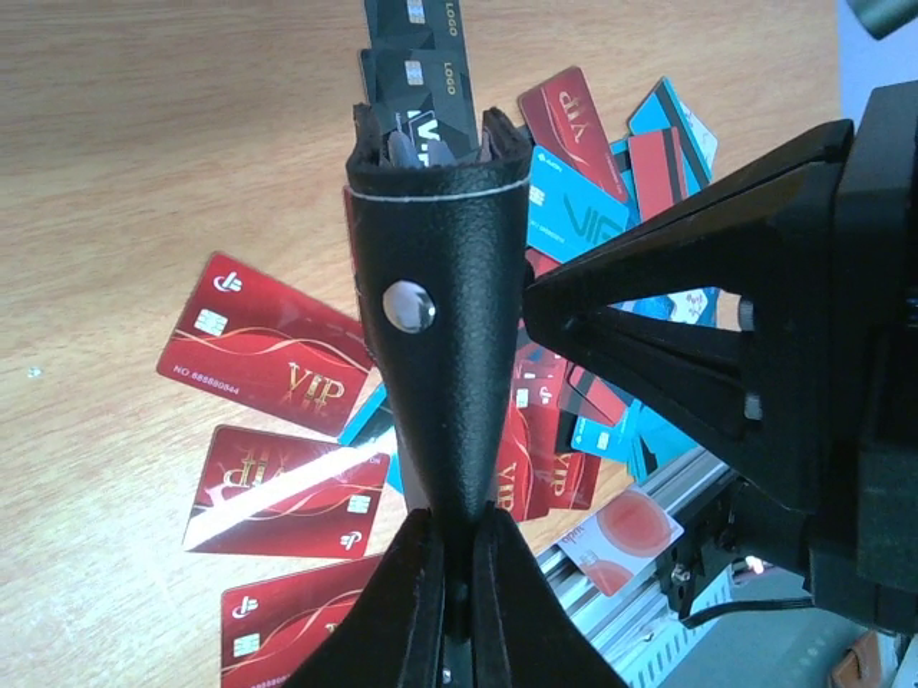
10 cm: is the red VIP card located at (253, 343) wider than that? (Y/N)
N
Give me the direct distance from the red credit card located at (560, 108) to the red VIP card located at (253, 343).
21.4 cm
Report the depth value at the red VIP card located at (253, 343).
23.7 cm
How much does the red VIP card located at (253, 343) measure along its longest side?
8.5 cm
Checking: how far is the red credit card located at (560, 108) from my camera right now?
31.9 cm
